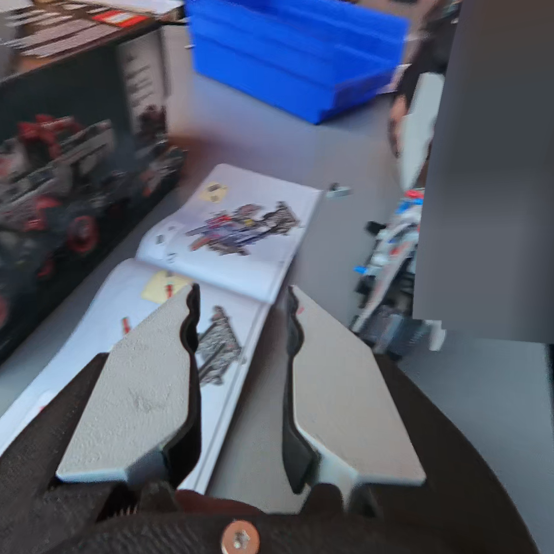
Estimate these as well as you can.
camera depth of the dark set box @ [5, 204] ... 17 centimetres
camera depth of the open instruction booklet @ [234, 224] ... 33 centimetres
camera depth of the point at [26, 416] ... 17 centimetres
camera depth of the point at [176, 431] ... 6 centimetres
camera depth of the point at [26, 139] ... 18 centimetres
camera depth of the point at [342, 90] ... 49 centimetres
